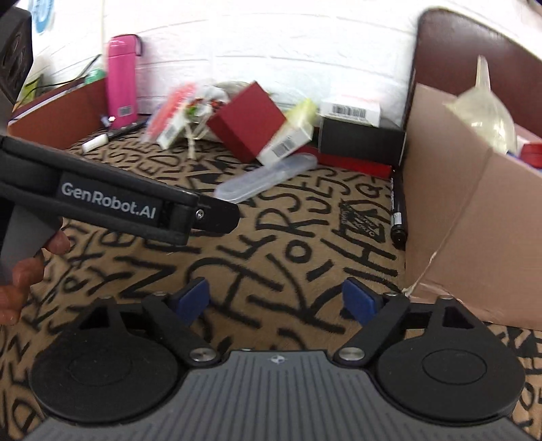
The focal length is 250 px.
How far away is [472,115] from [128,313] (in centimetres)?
27.5

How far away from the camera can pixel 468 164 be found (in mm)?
100

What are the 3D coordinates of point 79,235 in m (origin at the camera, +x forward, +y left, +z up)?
(0.186, 0.190, -0.013)

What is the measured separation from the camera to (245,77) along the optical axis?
36.9 cm

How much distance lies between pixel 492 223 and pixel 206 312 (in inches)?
6.74

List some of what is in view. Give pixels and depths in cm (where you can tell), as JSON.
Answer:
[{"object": "brown tray", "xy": [57, 115]}, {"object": "box wall", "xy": [451, 220], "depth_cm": 11.3}, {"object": "pink bottle", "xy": [122, 81], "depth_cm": 36.8}]

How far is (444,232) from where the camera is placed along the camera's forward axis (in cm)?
11.9

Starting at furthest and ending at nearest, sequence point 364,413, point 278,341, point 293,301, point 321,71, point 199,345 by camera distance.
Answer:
1. point 321,71
2. point 293,301
3. point 278,341
4. point 199,345
5. point 364,413

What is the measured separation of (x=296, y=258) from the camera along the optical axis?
0.607 ft

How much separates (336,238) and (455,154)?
116 mm

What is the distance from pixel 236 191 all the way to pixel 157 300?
0.524 ft

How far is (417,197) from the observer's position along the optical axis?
19.2cm

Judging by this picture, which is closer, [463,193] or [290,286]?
[463,193]

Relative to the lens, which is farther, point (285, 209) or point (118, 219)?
point (285, 209)

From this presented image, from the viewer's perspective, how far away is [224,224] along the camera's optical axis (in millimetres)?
137

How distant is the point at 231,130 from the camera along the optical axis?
0.858 ft

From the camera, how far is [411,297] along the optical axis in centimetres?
15.1

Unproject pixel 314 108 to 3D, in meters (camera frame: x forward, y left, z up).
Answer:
(0.322, -0.050, 0.158)
